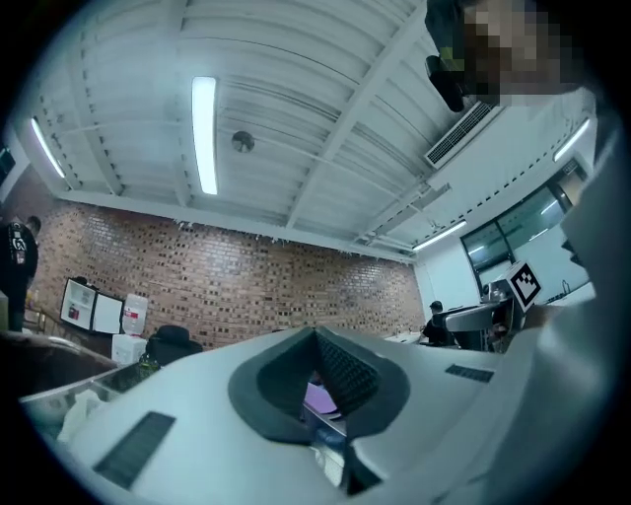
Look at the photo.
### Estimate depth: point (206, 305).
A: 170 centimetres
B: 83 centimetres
A

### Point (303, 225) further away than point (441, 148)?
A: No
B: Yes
B

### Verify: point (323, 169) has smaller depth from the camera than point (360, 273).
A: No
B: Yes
B

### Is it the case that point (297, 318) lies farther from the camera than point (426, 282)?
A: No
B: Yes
A

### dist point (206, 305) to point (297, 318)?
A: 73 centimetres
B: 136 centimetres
B

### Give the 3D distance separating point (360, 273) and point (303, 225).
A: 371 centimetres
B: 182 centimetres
B

